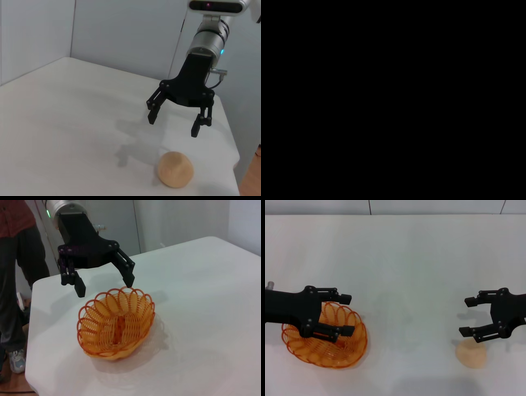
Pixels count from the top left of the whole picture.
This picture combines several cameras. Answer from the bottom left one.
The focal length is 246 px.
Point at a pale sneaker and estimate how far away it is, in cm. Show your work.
Location: (16, 361)
Edges: (15, 350), (19, 373)
Apparent size = sqrt((19 - 15)^2 + (373 - 350)^2) = 23 px
Physical size: about 13.8 cm
Distance = focal length * physical size / apparent size = 246 * 13.8 / 23 = 147.6 cm
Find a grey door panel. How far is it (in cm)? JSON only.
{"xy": [116, 224], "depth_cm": 194.7}
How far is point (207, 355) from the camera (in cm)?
40.8
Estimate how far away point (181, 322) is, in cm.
48.7
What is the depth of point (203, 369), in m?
0.385
